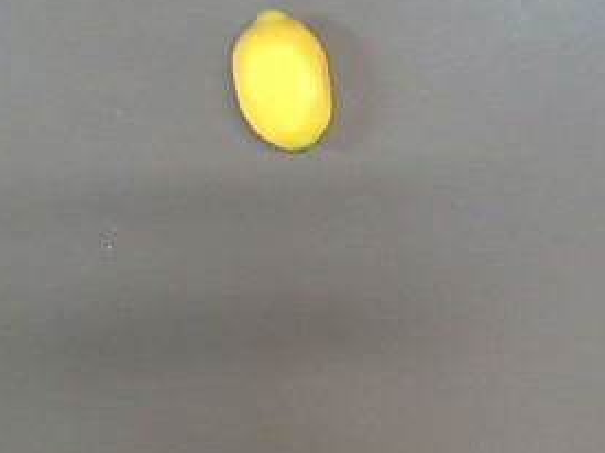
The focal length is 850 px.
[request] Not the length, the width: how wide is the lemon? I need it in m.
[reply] 0.059
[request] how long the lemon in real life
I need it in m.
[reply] 0.091
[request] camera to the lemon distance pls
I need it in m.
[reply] 0.531
